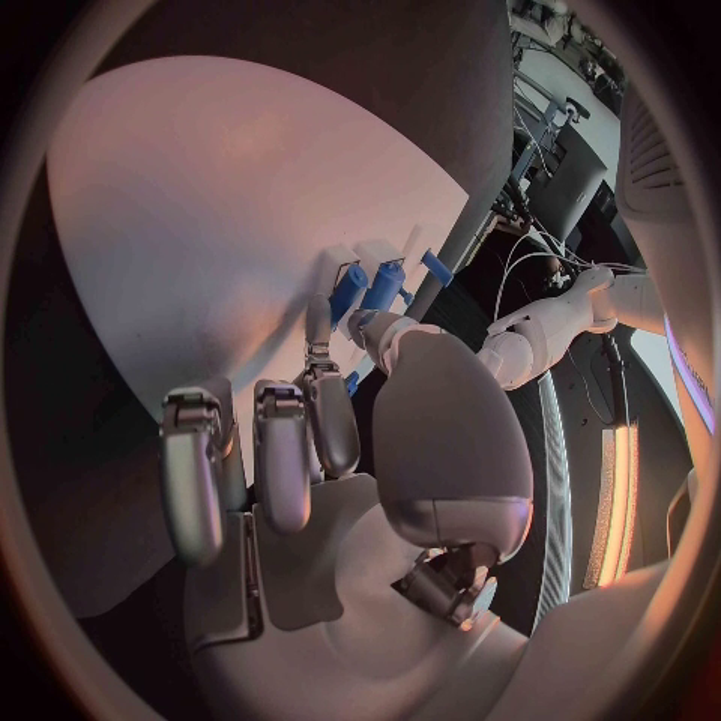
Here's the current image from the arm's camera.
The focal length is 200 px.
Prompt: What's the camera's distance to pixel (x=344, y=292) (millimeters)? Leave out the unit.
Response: 114

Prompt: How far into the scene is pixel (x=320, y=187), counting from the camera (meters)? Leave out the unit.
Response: 0.079

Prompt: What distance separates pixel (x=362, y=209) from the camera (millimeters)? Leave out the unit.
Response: 110

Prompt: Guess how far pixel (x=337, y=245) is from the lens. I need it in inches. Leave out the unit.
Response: 4.5

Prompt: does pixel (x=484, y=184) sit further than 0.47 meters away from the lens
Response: nope

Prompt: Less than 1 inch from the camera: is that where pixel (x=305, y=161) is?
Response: nope

